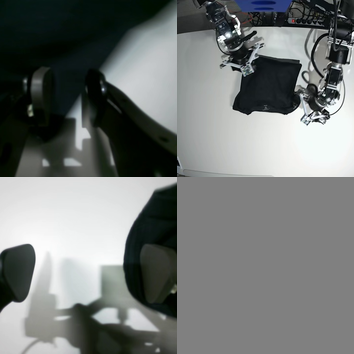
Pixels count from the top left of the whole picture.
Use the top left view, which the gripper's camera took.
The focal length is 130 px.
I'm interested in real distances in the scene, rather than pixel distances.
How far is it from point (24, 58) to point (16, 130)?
0.243 ft

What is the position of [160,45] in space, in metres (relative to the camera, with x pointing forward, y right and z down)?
(0.175, 0.084, -0.051)

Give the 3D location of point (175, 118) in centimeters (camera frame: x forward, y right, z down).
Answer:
(17.5, 9.9, 3.6)

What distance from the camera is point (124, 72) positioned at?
0.156 m

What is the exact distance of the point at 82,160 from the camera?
144mm

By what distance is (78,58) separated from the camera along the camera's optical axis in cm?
13.1

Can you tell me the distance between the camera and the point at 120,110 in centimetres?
7.4

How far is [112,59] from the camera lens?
0.143 meters

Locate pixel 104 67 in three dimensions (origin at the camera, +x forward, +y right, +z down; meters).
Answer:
(0.140, 0.015, -0.022)

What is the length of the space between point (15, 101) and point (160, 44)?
0.173m

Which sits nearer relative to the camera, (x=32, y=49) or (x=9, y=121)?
(x=9, y=121)

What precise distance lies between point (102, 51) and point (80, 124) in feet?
0.259

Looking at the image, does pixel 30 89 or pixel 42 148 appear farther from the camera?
pixel 42 148

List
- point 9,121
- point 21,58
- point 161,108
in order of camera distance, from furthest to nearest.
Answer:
1. point 161,108
2. point 21,58
3. point 9,121

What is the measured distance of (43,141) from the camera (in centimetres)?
13.3

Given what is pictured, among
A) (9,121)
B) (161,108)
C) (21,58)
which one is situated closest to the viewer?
(9,121)

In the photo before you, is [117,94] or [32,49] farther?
[32,49]

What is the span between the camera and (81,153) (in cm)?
14.4

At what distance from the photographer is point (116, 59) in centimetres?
14.5

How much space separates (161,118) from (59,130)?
0.117 m

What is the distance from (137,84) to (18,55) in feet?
0.433

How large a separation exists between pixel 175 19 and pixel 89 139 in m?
0.178

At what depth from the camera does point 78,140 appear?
144 millimetres
